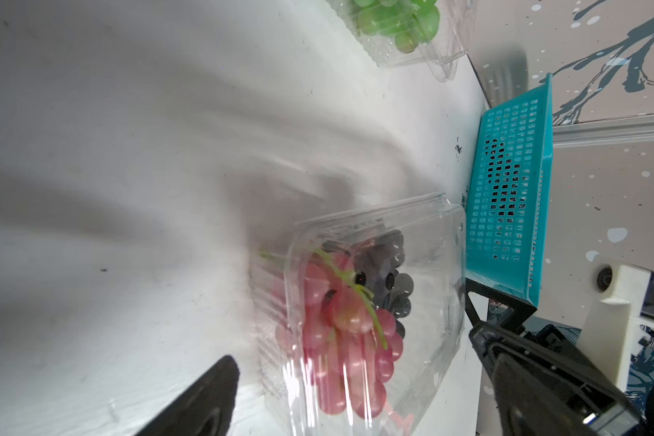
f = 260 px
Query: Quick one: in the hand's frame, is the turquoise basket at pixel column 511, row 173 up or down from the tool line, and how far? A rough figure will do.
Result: down: 4 centimetres
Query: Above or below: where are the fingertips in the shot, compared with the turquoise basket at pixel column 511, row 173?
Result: below
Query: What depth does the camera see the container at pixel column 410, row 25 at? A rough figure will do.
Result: about 17 centimetres
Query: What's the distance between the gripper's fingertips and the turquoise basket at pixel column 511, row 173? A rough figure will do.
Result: about 41 centimetres
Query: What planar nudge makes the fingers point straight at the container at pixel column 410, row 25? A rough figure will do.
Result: right: 3 centimetres, then up: 12 centimetres
